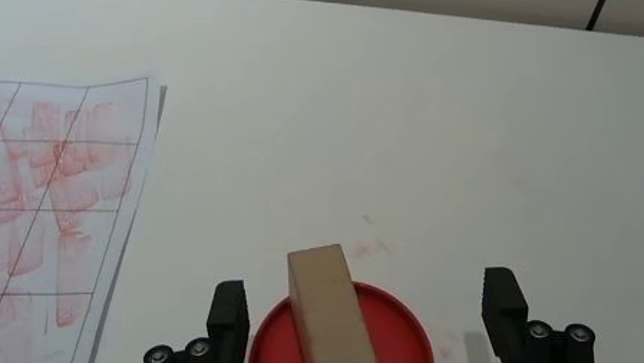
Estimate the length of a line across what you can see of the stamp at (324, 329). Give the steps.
True size: about 1.9 cm
Edges: (301, 336), (363, 320)
Apparent size = sqrt((363 - 301)^2 + (336 - 320)^2) = 64 px
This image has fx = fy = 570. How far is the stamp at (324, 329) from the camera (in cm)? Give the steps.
Depth = focal length * true size / apparent size = 570 * 1.9 / 64 = 16.9 cm
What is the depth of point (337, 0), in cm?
38.2
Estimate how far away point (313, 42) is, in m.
0.335
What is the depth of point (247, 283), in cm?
22.6
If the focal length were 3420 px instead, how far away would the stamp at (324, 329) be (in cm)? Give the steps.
Depth = focal length * true size / apparent size = 3420 * 1.9 / 64 = 101.5 cm
